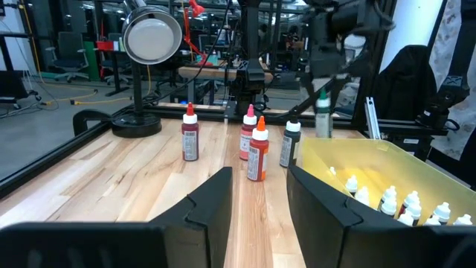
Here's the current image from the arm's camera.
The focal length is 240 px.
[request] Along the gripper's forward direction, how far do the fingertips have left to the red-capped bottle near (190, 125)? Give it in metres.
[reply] Approximately 0.362 m
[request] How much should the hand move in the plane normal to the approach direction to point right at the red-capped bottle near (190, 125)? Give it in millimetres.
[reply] Left 109 mm, down 88 mm
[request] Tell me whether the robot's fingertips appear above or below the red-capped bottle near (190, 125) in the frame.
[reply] Below
